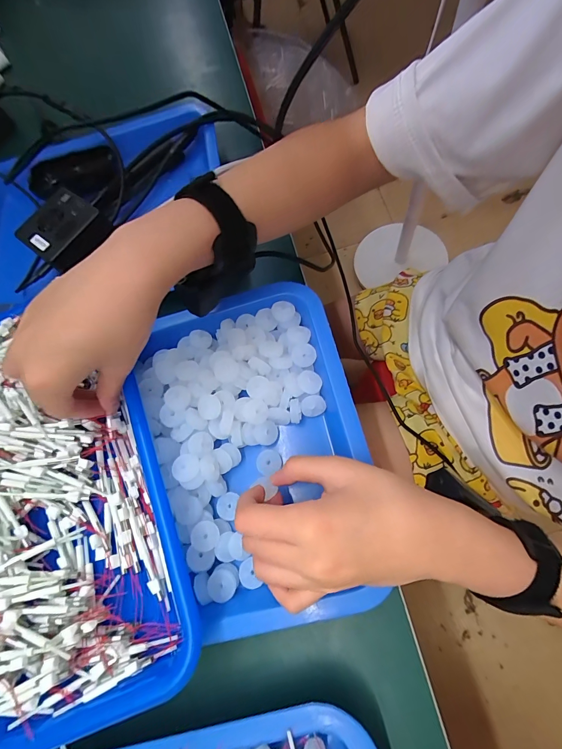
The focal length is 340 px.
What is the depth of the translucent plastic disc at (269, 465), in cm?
28.7
